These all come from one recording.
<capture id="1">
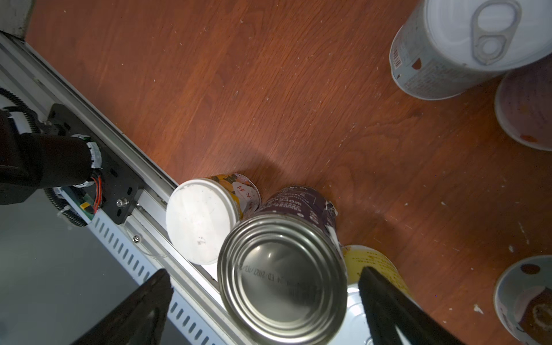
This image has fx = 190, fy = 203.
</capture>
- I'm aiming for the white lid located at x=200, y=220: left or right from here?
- Left
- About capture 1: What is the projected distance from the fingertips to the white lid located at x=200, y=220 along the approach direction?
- Approximately 5.9 centimeters
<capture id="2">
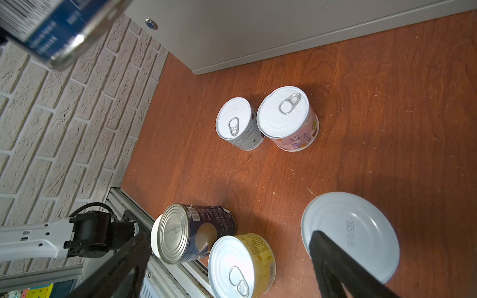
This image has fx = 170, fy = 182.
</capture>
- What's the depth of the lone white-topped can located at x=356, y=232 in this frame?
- Approximately 15.3 centimeters
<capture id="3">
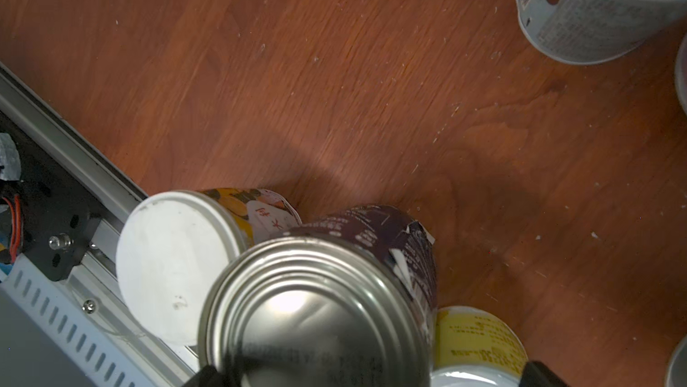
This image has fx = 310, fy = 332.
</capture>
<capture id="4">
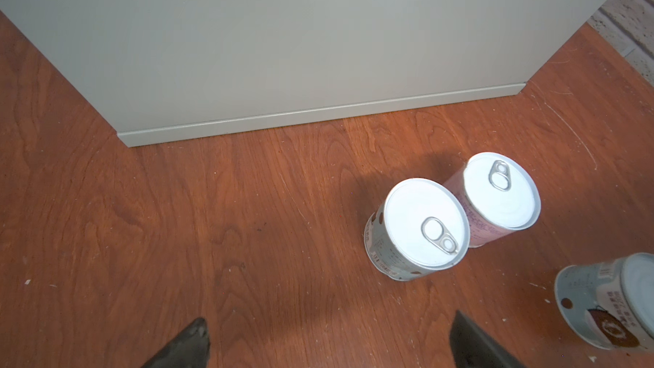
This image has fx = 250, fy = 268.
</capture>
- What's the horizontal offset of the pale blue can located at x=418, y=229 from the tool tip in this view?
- 7.5 centimeters to the right
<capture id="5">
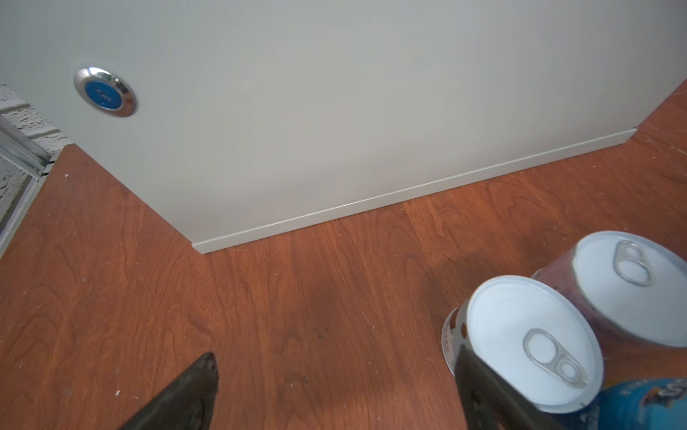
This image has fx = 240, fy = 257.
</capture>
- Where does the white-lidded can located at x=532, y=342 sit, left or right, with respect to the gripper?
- Right
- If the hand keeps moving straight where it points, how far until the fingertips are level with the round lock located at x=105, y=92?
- Approximately 9.6 centimeters
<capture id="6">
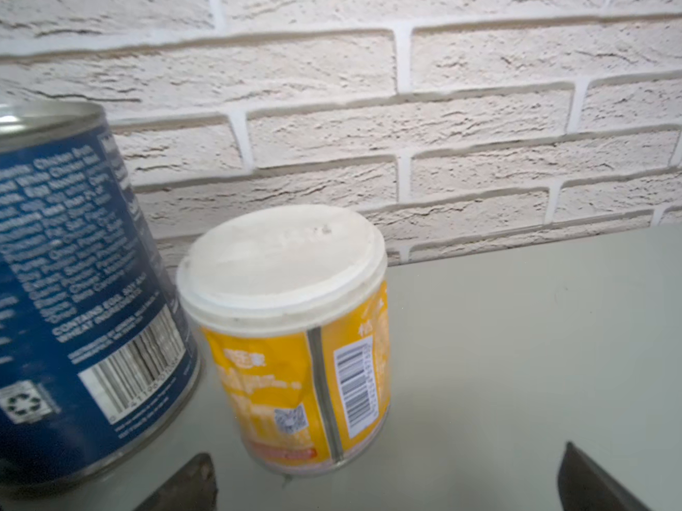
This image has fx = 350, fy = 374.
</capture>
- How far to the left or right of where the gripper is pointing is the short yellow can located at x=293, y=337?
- 2.5 centimeters to the left
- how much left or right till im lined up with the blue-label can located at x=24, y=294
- 10.1 centimeters to the left
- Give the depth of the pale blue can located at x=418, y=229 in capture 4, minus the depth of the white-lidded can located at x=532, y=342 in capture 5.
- 5.1 centimeters
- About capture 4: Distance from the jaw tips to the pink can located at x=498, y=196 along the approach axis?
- Approximately 13.7 centimeters
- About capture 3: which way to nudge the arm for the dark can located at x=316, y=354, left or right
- Left
